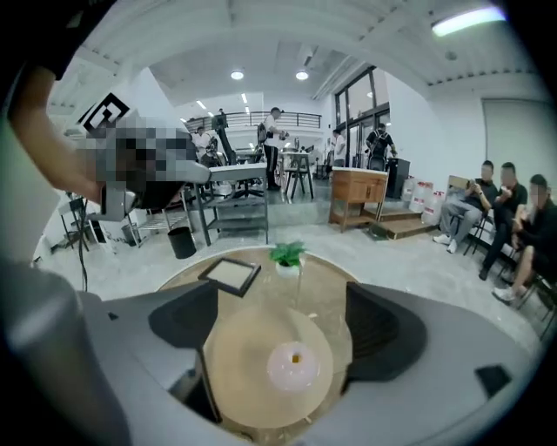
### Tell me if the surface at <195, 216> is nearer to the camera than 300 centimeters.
Yes.

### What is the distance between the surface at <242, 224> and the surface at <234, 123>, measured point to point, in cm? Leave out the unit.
681.2

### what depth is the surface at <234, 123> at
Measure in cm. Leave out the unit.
561.5

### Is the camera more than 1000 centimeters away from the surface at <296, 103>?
No.

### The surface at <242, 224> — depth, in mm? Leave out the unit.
1377

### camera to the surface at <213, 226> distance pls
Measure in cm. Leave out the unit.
132.7

